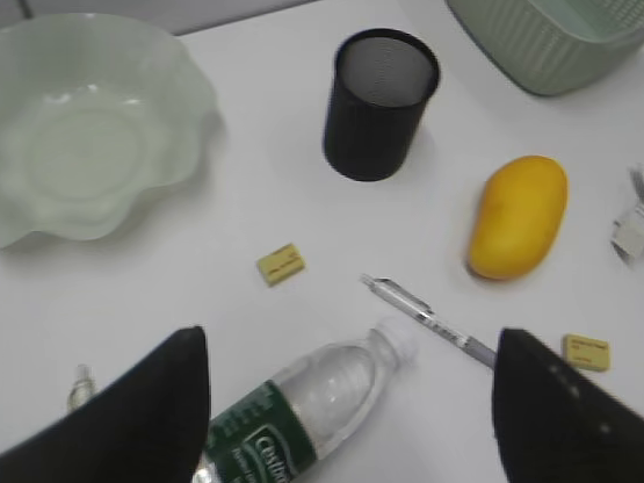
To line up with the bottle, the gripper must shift left.
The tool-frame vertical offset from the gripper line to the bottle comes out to 6.5 inches down.
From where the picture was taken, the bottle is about 13.5 inches away.
